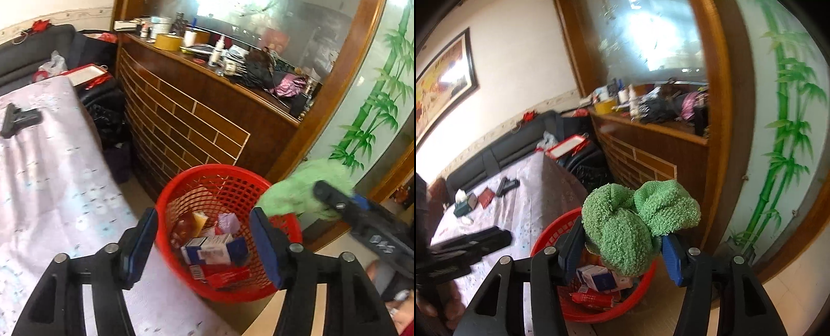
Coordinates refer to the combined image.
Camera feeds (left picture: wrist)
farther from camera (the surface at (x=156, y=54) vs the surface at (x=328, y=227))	The surface at (x=156, y=54).
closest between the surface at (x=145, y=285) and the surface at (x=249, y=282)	The surface at (x=145, y=285).
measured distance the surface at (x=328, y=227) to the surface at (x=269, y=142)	0.31m.
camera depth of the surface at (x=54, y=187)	0.22m.
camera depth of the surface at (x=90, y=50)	0.82m.
